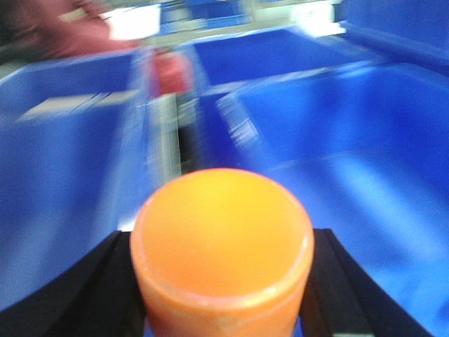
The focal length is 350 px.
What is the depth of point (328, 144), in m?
0.648
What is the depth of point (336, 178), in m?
0.603
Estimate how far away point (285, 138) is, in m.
0.617
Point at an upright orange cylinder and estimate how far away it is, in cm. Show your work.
Location: (222, 232)
Opposite edges: (131, 252), (313, 252)
Span in pixels = 313 - 131 = 182 px
Real span ≈ 4.6 cm
Depth = focal length × real span / span in pixels = 350 × 4.6 / 182 = 8.8 cm
